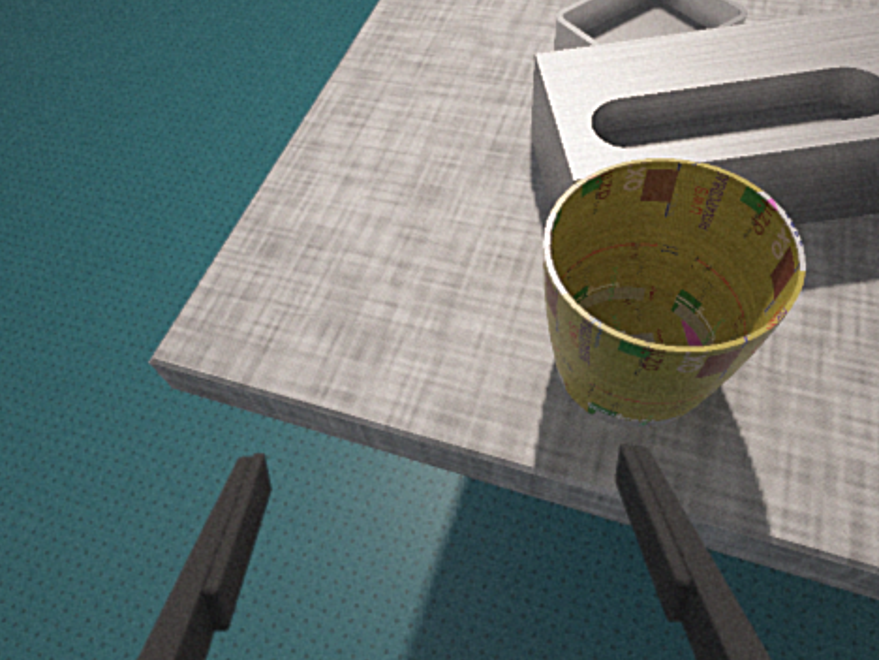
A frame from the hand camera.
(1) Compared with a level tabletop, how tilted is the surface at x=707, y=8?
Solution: approx. 90 degrees
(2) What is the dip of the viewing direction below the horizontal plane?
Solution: approx. 57 degrees
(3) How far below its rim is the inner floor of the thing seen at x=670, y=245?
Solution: approx. 72 millimetres
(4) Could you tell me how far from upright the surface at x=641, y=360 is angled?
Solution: approx. 3 degrees
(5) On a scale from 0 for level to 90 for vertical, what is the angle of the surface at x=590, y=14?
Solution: approx. 89 degrees
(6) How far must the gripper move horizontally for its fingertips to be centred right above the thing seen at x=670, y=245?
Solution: approx. 119 millimetres
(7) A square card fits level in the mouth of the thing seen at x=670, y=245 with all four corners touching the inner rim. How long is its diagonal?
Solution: approx. 78 millimetres
